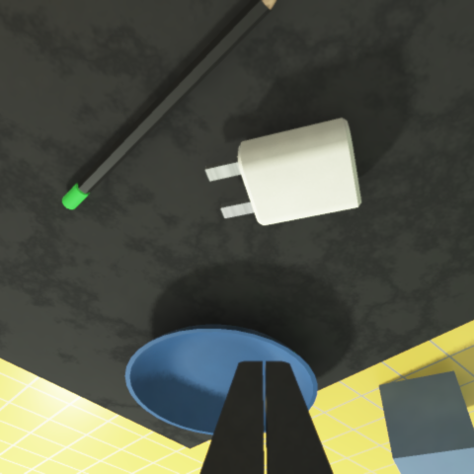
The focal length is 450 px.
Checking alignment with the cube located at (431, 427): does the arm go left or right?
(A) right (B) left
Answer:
A
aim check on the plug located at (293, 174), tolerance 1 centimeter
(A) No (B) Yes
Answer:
A
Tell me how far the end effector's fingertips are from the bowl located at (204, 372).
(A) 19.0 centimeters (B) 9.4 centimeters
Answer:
A
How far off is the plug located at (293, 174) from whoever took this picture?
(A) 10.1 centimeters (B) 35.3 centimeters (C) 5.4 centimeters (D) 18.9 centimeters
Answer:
D
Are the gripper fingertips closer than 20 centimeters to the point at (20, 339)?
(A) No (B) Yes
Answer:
A
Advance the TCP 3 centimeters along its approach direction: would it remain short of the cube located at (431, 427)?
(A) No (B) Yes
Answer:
B
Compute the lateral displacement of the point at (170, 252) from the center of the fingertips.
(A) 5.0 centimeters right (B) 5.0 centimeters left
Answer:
B
